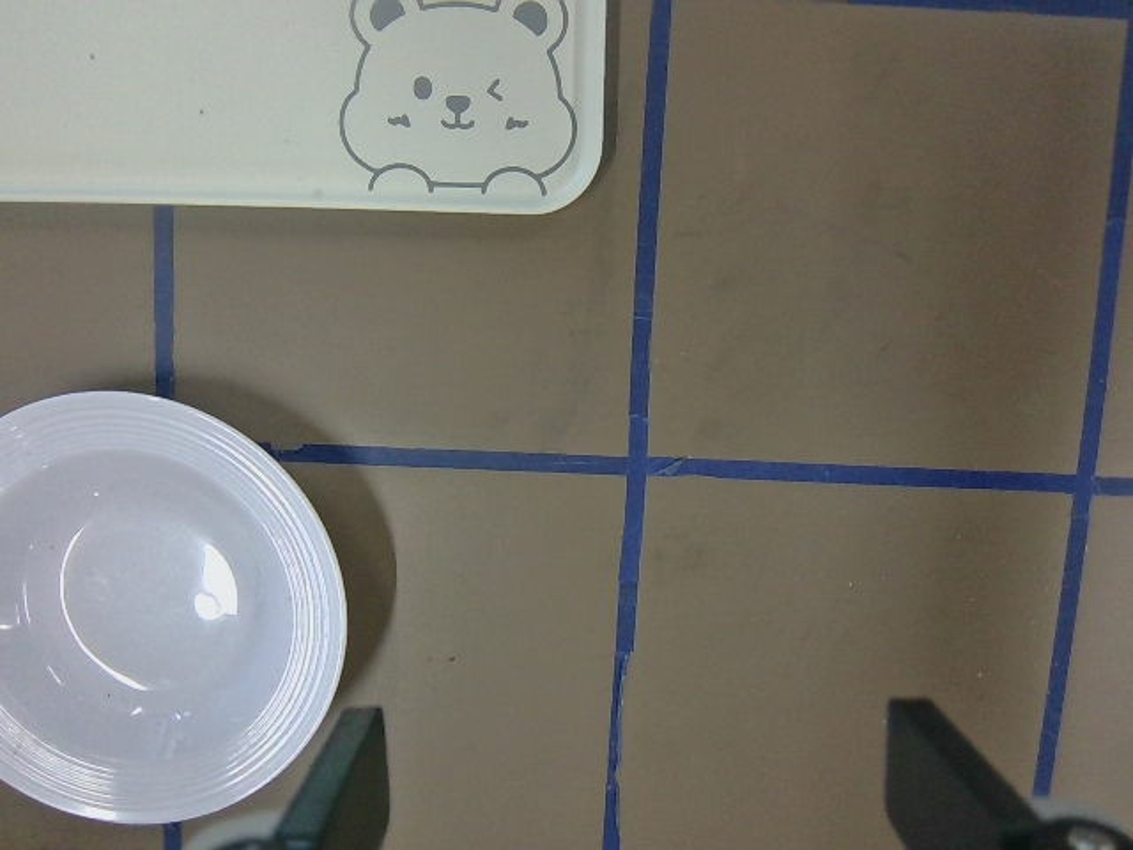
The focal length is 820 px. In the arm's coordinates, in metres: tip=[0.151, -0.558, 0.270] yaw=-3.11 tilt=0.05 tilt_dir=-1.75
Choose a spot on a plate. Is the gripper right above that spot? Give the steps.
Plate: pixel (151, 601)
Going straight down, the gripper lands at: (590, 500)
Error right in the image ≈ -0.233 m
Error up in the image ≈ -0.047 m
Image right, in the arm's axes = (cos(yaw), sin(yaw)) = (cos(-3.11), sin(-3.11)) = (-1.000, -0.032)
Image up, in the arm's axes = (-sin(yaw), cos(yaw)) = (0.032, -1.000)
Move = error right · image right + error up · image up = -0.233 · (-1.000, -0.032) + (-0.047) · (0.032, -1.000) = (0.231, 0.054) m
New position = tip + move = (0.151, -0.558) + (0.231, 0.054) = (0.382, -0.504) m
Distance to move = √(0.231² + 0.054²) = 0.237 m
Lined up (within 0.02 m)? 0.237 ≥ 0.02, so no
